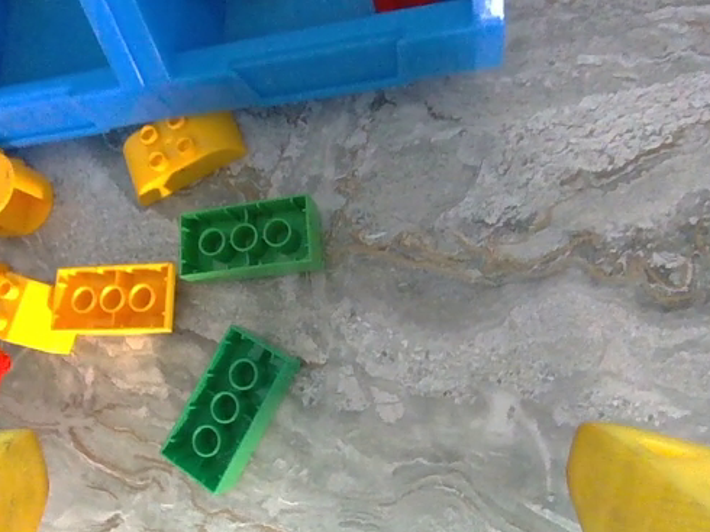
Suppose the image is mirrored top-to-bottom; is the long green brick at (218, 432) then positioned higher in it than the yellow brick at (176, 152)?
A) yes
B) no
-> A) yes
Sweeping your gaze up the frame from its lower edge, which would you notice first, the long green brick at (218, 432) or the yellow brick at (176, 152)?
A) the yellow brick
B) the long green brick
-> B) the long green brick
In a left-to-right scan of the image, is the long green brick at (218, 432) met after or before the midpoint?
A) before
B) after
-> A) before
